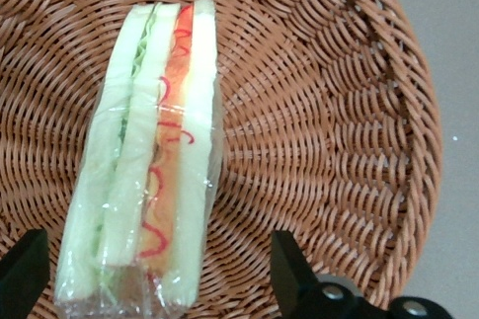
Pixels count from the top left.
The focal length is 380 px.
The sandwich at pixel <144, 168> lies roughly 3.9 cm from the fingertips.
